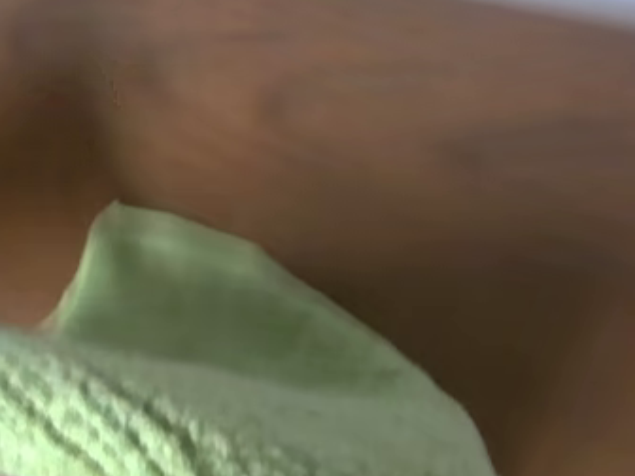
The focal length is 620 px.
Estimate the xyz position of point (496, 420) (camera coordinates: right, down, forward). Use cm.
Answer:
(8.0, 8.3, 28.3)

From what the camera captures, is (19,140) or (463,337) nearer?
(463,337)

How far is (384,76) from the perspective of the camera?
357 millimetres

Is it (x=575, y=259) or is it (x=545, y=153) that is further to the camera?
(x=545, y=153)

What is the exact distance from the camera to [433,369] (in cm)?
29.5

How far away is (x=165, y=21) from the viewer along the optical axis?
0.399 metres

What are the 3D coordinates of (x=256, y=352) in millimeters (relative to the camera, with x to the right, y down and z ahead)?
(-31, 56, 300)

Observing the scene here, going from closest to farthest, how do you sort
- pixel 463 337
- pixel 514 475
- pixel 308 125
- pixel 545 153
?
pixel 514 475 → pixel 463 337 → pixel 545 153 → pixel 308 125

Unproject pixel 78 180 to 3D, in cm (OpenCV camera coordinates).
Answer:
(-14.7, -3.6, 36.6)

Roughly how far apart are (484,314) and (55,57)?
0.320 metres

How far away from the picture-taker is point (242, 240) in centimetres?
33.4

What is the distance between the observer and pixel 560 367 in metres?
0.287

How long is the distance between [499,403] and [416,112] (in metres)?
0.159

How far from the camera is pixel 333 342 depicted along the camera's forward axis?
0.976ft

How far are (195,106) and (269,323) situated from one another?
0.148 meters

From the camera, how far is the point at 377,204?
1.081 ft

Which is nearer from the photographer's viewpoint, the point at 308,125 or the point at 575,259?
the point at 575,259

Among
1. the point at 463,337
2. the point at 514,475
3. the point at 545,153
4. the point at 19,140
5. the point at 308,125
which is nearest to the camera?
the point at 514,475

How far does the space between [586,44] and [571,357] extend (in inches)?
6.66

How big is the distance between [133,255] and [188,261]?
0.034m

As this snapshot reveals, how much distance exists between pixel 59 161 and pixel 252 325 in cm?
17.2

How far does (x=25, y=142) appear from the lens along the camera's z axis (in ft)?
1.258

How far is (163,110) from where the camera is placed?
0.374m
